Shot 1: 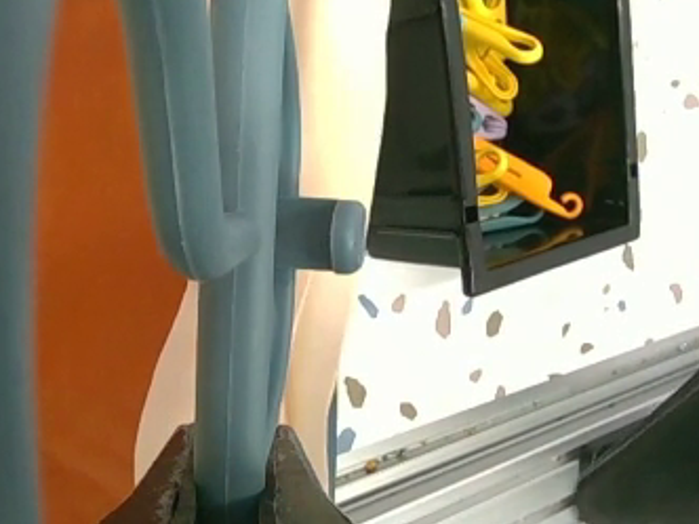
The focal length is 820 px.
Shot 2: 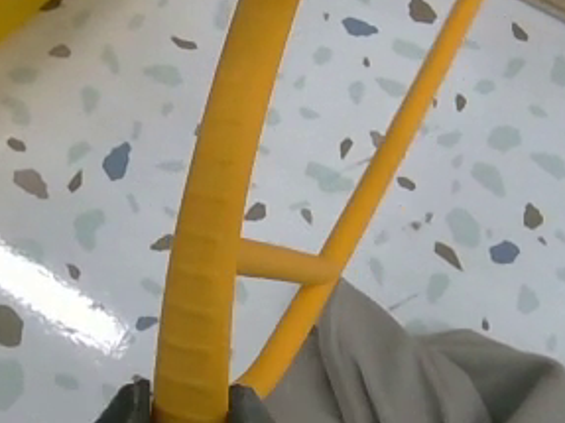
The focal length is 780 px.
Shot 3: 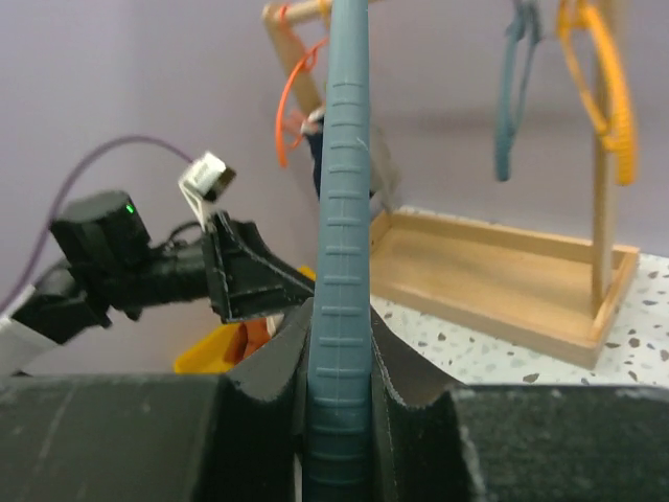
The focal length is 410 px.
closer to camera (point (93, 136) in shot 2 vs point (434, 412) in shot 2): point (434, 412) in shot 2
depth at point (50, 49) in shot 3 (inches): 24.7
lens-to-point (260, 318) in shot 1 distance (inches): 4.3
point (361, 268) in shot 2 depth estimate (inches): 15.3
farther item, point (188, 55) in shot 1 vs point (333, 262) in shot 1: point (333, 262) in shot 1
